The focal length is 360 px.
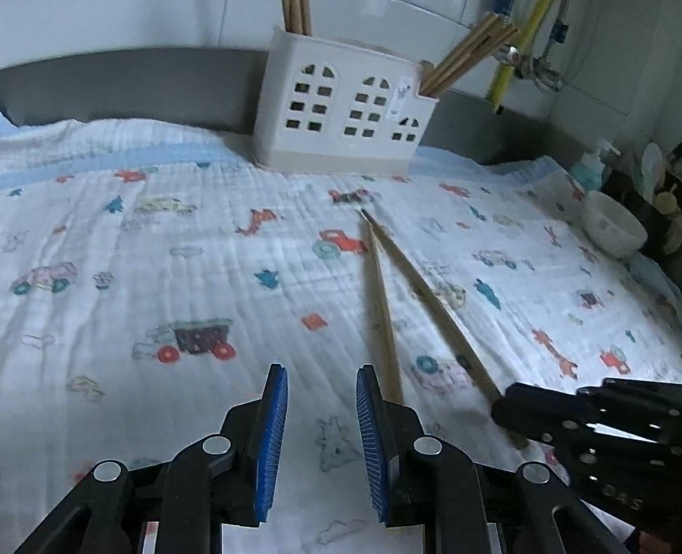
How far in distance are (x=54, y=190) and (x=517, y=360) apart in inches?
15.94

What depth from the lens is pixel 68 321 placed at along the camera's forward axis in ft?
0.53

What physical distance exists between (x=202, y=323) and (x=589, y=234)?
1.808 ft

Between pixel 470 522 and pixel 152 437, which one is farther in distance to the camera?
pixel 152 437

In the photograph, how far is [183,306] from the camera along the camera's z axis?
19.4 cm

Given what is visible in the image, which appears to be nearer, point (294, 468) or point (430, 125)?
point (294, 468)

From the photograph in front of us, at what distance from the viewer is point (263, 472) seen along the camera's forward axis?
0.07 m

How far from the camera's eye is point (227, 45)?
1.114ft

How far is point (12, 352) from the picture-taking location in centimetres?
13.2

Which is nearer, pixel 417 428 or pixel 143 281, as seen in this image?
pixel 417 428

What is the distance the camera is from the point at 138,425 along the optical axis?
5.30 inches

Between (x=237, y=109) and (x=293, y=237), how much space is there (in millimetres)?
214

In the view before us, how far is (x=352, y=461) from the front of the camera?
152 millimetres

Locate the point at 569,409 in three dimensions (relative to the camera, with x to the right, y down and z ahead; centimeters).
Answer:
(11.7, 6.6, 15.0)

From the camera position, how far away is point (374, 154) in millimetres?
388

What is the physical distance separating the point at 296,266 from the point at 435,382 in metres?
0.12

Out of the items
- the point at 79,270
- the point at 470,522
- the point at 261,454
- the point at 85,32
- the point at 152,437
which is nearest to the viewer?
the point at 470,522

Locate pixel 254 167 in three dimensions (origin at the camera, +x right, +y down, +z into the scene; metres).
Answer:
(-0.087, -0.113, 0.354)

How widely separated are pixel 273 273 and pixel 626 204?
65.0 cm

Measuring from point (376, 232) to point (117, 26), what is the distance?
35.5 cm

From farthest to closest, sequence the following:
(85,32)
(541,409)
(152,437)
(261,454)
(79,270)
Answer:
1. (85,32)
2. (79,270)
3. (541,409)
4. (152,437)
5. (261,454)

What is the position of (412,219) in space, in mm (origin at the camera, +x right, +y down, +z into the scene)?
(70, -56, 346)

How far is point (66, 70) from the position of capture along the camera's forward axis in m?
0.25
